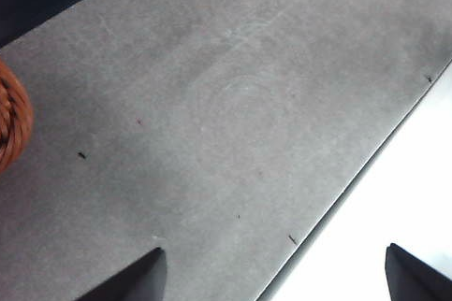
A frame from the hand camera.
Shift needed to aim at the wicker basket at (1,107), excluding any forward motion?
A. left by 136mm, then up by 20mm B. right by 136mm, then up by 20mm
A. left by 136mm, then up by 20mm
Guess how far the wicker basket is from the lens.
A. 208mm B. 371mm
A. 208mm
